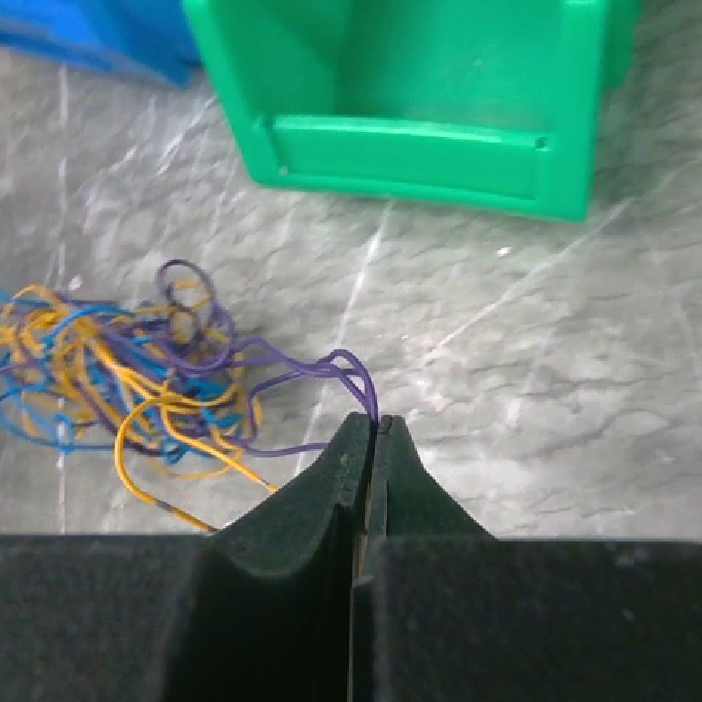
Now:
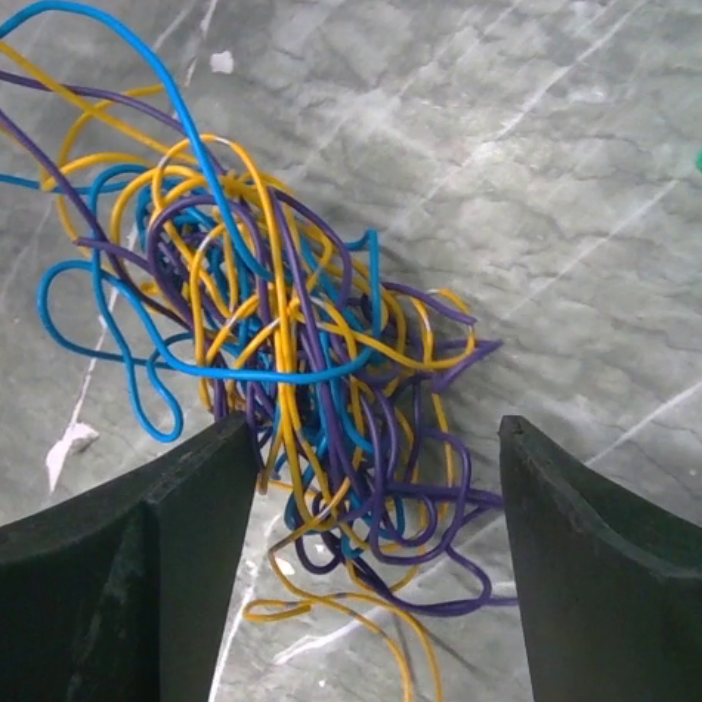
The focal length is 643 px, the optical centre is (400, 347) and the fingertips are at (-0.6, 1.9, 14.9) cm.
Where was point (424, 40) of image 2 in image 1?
[161, 217]
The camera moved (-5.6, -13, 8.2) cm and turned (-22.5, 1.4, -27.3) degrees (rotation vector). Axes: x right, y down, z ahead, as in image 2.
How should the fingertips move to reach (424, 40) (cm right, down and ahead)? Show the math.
In image 1: (161, 217)
Lens distortion: small
Corrected for the turn = (161, 217) rotated by (22.5, -1.4, 27.3) degrees = (264, -211)
Disparity in y = -211 - 40 = -251 px
Pixels from centre = -211 - 347 = -558 px
Depth = (focal length × move down - pixels from centre × move ahead) / disparity = (643 × (-13) - (-558) × 8.2) / (-251) = (-8359 - (-4575.6)) / (-251) = -3783.4 / (-251) = 15.1 cm
Right of the camera = (x - centre x) × depth / focal length = (424 - 400) × 15.1 / 643 = 0.6 cm
Down from the camera = (y - centre y) × depth / focal length = (40 - 347) × 15.1 / 643 = -7.2 cm
Offset = (right, down, depth) - fingertips = (0.6, -7.2, 15.1) - (-0.6, 1.9, 14.9) = (1.2, -9.1, 0.2) cm
Is that point where the fingertips would close? no
